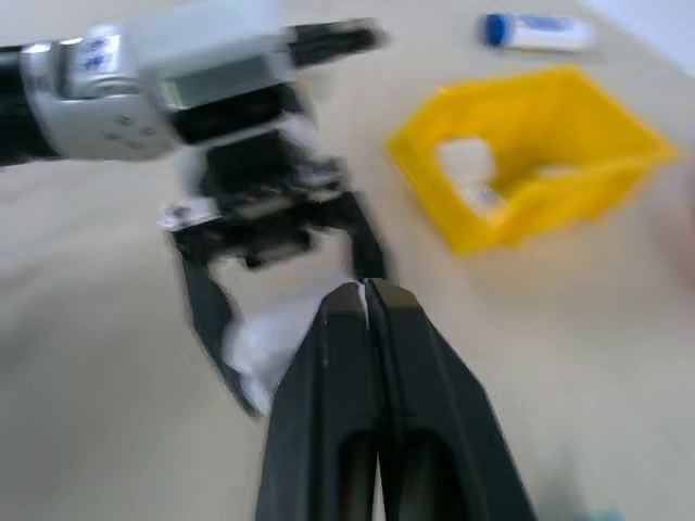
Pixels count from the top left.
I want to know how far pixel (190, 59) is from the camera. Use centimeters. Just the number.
14.4

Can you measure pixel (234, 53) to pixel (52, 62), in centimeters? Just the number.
12.1

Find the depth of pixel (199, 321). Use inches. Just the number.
6.6

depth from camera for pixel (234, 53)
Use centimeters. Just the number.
14.7

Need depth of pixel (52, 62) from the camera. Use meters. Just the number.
0.204

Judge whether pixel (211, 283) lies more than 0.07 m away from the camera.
Yes.

